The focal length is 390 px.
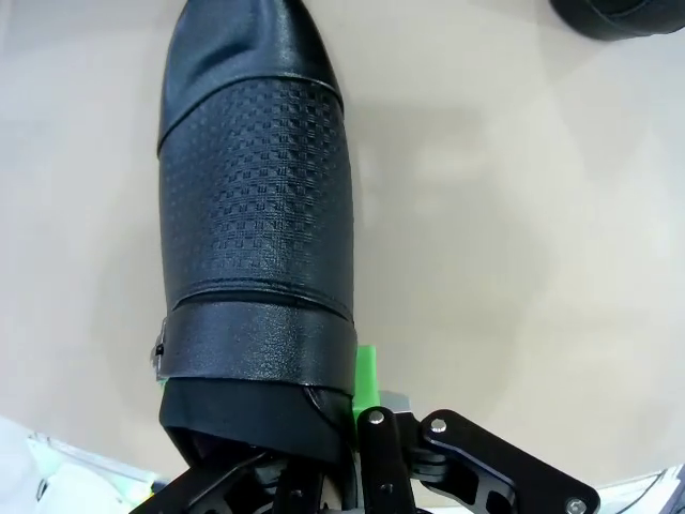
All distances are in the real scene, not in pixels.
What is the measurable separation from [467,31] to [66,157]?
22.6 centimetres

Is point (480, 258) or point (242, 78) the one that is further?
point (480, 258)

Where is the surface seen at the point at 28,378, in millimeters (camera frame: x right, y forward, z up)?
(-248, 222, -90)

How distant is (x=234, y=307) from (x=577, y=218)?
0.578 feet

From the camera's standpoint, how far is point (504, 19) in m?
0.154

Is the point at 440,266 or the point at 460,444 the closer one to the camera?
the point at 460,444

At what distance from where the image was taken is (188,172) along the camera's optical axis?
0.405 ft

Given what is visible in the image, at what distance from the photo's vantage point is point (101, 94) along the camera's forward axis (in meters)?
0.168

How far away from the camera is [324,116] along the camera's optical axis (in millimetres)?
126

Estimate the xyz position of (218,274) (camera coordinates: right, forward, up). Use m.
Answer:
(-0.036, 0.108, -0.003)

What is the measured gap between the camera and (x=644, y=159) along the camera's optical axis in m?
0.169

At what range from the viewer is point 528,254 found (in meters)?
0.187

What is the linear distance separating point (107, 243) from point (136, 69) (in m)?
0.097

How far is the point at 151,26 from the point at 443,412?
21.8 cm

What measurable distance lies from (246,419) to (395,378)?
0.130 metres

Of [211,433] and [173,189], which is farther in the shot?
[173,189]

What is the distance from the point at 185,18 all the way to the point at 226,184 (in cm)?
9.1

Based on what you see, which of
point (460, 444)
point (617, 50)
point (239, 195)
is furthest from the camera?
point (617, 50)

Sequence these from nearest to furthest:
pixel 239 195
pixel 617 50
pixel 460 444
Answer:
pixel 460 444
pixel 239 195
pixel 617 50

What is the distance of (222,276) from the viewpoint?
108mm

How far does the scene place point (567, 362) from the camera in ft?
0.669

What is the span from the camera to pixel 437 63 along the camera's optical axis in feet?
0.535

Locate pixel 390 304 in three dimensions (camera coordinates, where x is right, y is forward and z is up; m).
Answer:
(0.023, 0.196, -0.021)
